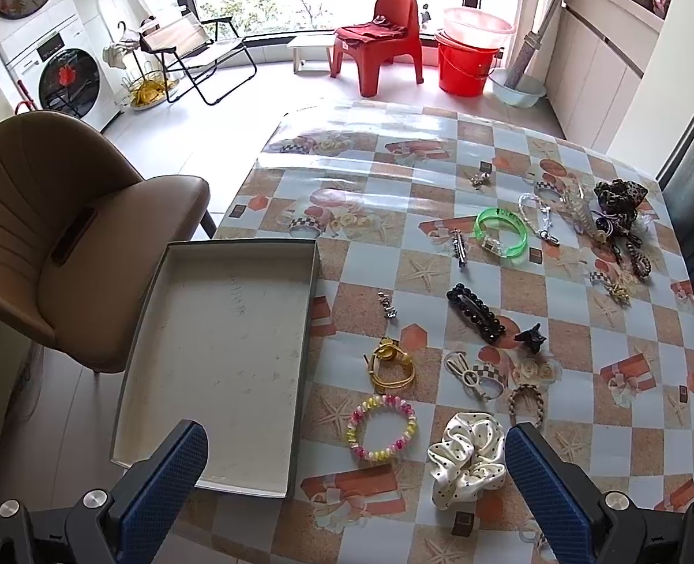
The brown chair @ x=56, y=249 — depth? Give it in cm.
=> About 68.6 centimetres
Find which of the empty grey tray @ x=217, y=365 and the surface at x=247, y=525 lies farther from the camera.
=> The empty grey tray @ x=217, y=365
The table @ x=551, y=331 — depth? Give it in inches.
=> About 15.1 inches
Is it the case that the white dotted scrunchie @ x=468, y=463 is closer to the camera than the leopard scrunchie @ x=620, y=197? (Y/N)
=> Y
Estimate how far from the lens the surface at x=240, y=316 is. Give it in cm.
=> About 41.3 centimetres
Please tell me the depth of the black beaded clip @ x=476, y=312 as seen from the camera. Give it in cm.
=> About 39.6 centimetres
